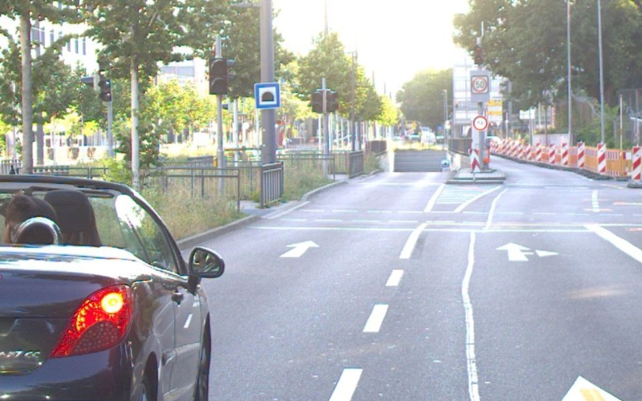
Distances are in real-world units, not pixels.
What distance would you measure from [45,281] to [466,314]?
1157 centimetres

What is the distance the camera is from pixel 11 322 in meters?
8.84

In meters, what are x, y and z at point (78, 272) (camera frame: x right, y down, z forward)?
(-0.94, 0.28, 9.02)

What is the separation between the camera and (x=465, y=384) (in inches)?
579

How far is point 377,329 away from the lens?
18.6 meters

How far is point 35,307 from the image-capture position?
29.0 feet

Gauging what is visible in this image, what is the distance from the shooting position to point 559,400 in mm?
13932

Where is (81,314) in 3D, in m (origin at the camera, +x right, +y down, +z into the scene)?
(-0.91, 0.43, 8.84)

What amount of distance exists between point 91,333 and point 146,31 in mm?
29989

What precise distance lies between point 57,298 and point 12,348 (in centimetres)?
25

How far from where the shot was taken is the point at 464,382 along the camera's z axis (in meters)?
14.9

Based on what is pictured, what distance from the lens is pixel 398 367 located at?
15.7 meters

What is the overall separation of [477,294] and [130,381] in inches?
562

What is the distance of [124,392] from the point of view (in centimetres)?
897

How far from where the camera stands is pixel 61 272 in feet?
29.4

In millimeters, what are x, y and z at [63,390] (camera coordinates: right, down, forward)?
(-961, 706, 8759)

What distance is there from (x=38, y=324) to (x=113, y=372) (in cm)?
34
